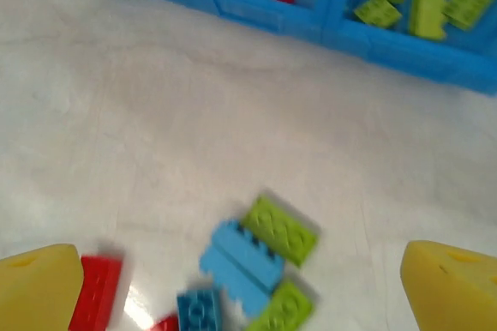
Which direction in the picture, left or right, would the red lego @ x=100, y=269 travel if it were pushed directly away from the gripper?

left

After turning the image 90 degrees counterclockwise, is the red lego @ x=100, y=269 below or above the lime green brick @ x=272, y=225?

below

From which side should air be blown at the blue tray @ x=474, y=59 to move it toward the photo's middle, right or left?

right

